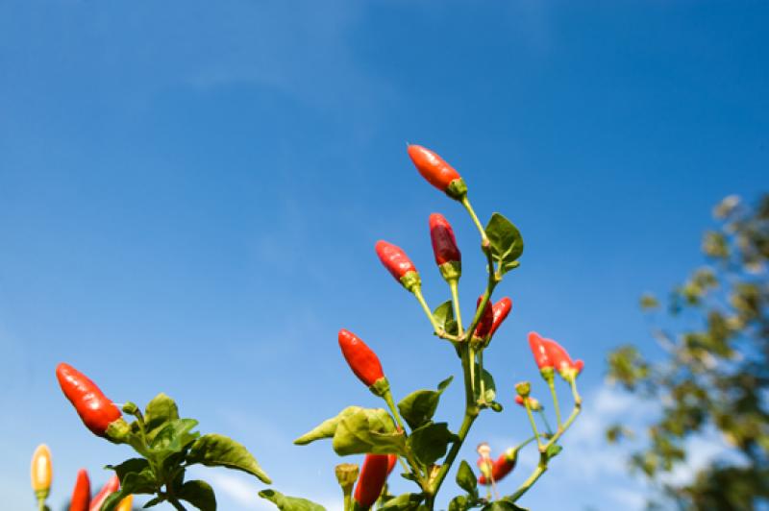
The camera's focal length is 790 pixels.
How far is the green leaf @ (225, 455) from where the picture was taken? Answer: Looks like 10.0 in.
5 in: is the red chili pepper @ (87, 400) farther than that from the camera? Answer: yes
Say the depth of the thin stem @ (457, 304). Answer: Maybe 10.2 in.
How far is pixel (116, 433) located from the thin stem @ (457, 304)? Answer: I'd say 4.5 in.
the depth at pixel (116, 433)? Answer: Approximately 9.7 in.
Less than 4.4 in between the lens and pixel (186, 427)? Answer: no
Can you tell how far pixel (444, 318) is from the camera? Answer: Somewhere near 10.5 in.
What's the distance to pixel (495, 238) from the camera position? Answer: Roughly 9.8 in.
